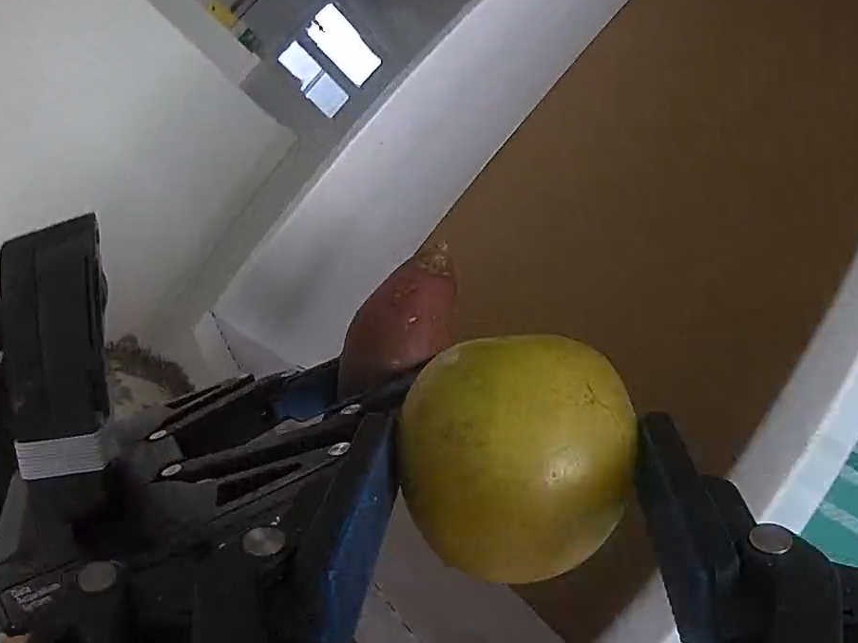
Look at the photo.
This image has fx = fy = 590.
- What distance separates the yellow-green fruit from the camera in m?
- Looks like 0.099 m.
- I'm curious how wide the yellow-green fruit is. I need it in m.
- Roughly 0.045 m.
